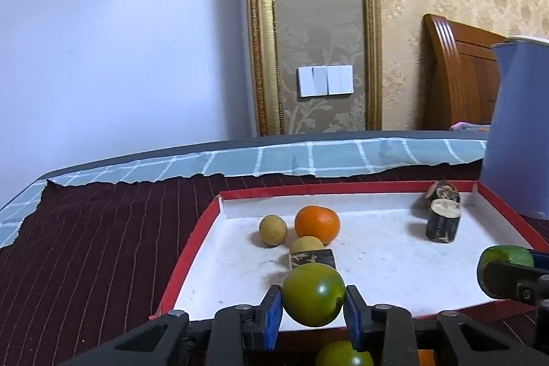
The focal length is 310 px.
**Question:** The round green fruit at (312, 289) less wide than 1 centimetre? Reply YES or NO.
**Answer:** NO

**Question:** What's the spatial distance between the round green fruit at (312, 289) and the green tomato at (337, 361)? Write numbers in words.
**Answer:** six centimetres

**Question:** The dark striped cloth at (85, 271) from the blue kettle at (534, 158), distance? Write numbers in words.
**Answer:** fifty-five centimetres

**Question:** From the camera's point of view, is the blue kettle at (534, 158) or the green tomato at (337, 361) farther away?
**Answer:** the blue kettle

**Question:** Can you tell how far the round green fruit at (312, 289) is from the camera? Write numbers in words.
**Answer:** fourteen centimetres

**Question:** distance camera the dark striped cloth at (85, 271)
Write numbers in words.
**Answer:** twenty-seven centimetres

